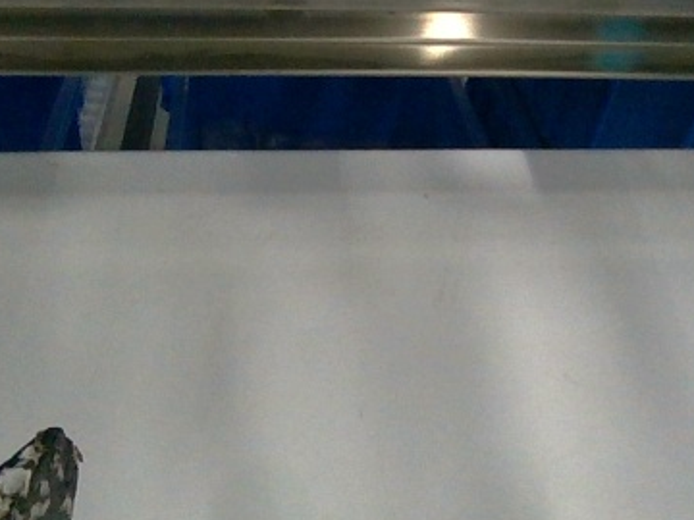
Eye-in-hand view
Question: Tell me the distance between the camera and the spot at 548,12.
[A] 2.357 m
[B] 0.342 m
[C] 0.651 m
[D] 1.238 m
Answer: [B] 0.342 m

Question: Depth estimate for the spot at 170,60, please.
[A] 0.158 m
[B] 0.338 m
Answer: [B] 0.338 m

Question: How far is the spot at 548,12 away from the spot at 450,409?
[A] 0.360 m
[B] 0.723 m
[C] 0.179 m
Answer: [C] 0.179 m

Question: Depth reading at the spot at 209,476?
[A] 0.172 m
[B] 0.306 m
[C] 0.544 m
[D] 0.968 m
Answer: [B] 0.306 m

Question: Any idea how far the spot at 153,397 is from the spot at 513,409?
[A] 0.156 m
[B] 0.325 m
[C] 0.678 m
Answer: [A] 0.156 m

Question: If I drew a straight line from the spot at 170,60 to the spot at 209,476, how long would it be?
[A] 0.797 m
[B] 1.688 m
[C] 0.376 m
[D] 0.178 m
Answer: [D] 0.178 m

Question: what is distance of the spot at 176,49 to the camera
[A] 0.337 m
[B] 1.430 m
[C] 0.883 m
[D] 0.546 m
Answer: [A] 0.337 m

